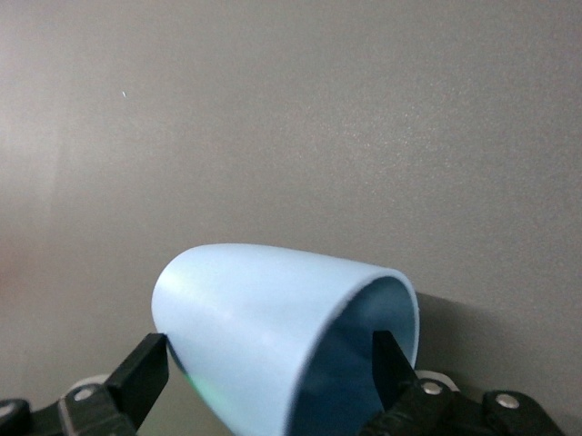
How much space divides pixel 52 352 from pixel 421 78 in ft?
1.40

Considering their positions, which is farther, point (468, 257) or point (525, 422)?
point (468, 257)

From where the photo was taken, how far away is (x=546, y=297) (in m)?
0.12

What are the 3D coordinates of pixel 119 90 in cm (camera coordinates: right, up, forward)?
(-16.7, 12.6, 33.5)

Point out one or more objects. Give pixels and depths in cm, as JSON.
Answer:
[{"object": "cup", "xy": [264, 309], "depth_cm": 11.3}]

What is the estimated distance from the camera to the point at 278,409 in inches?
3.71

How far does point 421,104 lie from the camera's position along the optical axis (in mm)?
157

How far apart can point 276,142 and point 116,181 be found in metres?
0.19

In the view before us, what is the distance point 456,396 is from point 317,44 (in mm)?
180

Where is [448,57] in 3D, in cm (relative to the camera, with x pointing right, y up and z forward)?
(6.7, 7.1, 15.1)

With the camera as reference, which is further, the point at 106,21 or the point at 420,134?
the point at 106,21

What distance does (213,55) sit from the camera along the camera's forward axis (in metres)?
0.25

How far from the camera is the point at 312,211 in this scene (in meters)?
0.19

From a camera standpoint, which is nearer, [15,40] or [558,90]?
[558,90]

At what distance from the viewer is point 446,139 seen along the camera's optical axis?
0.488 feet

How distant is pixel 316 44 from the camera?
19.6 cm

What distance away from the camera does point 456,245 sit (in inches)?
5.58

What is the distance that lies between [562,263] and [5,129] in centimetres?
72.1
